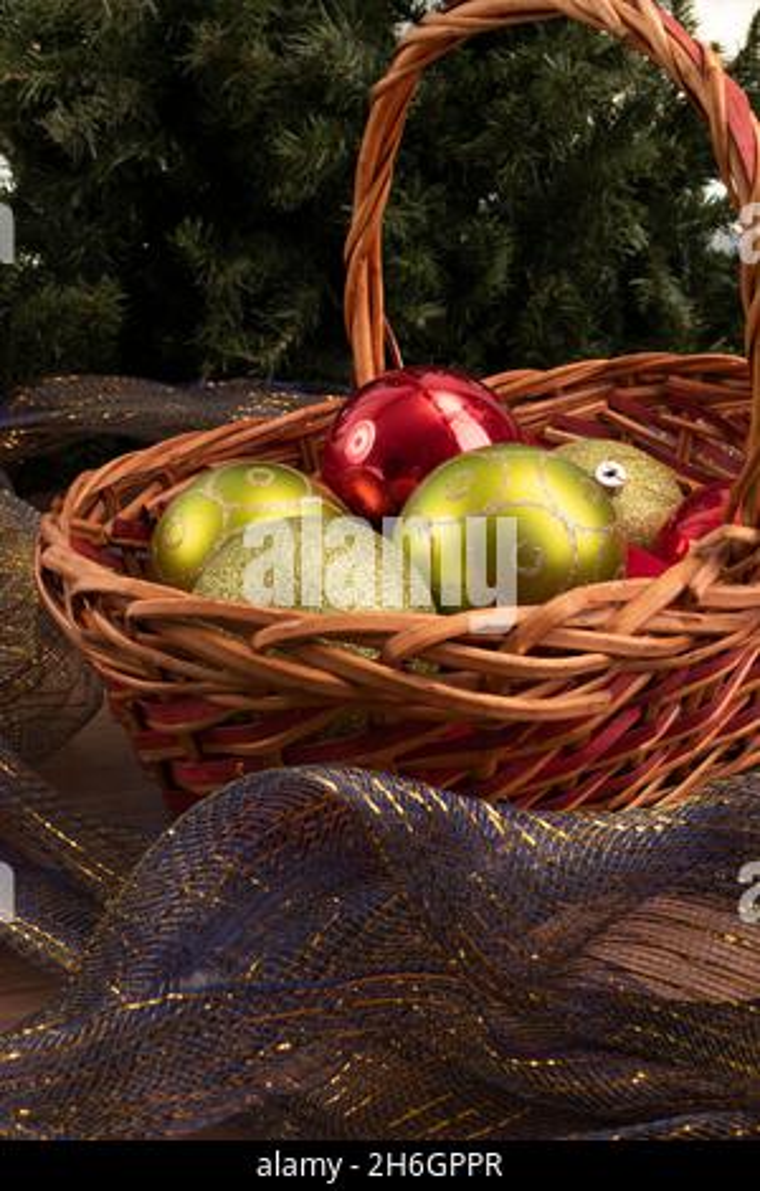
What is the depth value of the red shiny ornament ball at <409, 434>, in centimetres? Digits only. 104.8
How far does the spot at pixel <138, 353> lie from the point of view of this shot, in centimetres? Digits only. 129.6
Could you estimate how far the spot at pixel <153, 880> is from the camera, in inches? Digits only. 32.4
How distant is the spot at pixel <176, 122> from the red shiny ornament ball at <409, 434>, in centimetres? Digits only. 24.7
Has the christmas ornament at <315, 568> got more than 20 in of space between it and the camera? yep
